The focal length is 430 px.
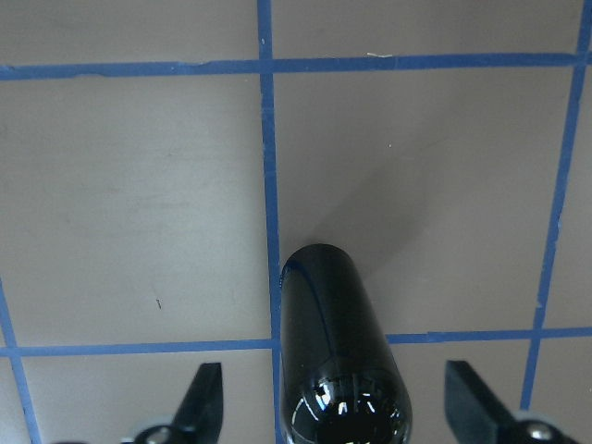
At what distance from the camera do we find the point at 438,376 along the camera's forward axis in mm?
407

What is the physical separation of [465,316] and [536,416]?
0.142 metres

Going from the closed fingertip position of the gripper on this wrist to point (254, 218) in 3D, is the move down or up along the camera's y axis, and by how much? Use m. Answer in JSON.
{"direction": "up", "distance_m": 0.061}

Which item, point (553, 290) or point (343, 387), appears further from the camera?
point (553, 290)

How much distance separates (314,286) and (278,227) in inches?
3.40

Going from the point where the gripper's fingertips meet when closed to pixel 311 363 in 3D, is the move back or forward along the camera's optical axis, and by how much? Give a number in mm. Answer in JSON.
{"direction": "forward", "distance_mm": 53}

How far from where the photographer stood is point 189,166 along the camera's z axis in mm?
343

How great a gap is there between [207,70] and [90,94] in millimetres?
92

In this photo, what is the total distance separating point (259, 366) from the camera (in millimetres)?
399

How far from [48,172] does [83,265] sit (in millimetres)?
82

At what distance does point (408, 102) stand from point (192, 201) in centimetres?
18.9

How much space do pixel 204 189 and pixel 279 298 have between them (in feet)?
0.379

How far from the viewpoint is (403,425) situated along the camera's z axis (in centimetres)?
19.8

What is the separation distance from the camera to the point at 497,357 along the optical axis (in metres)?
0.402

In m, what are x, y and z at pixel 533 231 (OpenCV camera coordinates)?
(0.199, 0.009, 0.366)

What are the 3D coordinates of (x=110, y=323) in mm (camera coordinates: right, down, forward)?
(-169, 91, 382)

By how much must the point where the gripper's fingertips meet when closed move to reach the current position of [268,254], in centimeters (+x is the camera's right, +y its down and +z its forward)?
(-3.9, -3.0, 20.6)

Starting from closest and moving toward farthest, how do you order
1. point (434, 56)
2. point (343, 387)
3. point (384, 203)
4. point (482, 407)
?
1. point (482, 407)
2. point (343, 387)
3. point (434, 56)
4. point (384, 203)

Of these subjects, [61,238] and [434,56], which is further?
[61,238]

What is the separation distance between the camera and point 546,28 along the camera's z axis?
0.318 m

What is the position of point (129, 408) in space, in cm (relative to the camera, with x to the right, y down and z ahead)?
(-16.4, 17.9, 40.9)

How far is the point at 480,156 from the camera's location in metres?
0.345

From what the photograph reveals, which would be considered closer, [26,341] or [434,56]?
[434,56]

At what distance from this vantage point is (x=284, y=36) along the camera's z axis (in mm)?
316

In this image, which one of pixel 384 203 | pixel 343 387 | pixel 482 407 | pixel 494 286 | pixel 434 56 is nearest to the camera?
pixel 482 407

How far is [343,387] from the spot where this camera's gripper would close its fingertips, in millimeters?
41

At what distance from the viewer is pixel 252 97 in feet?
1.076
